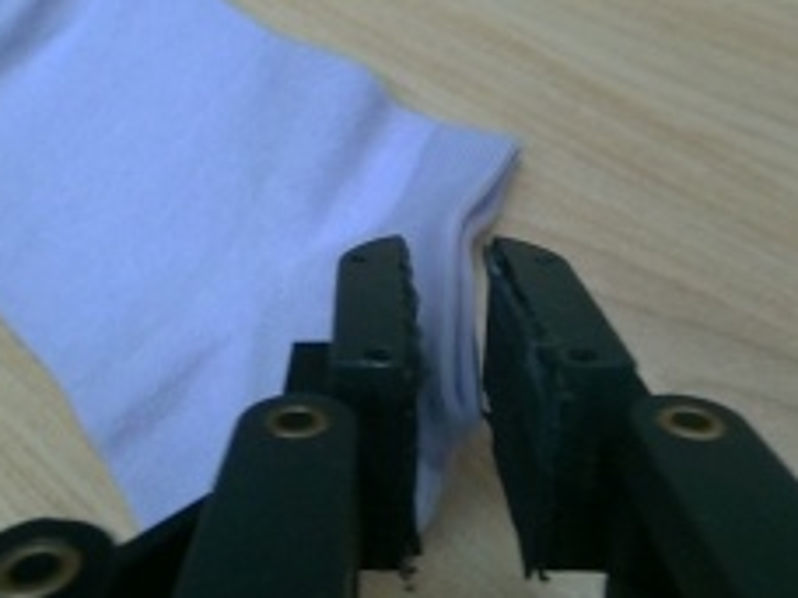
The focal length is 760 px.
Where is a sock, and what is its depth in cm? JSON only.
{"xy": [141, 159], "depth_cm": 15.8}
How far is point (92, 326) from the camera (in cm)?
14.3
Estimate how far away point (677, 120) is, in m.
0.147
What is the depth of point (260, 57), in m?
0.165
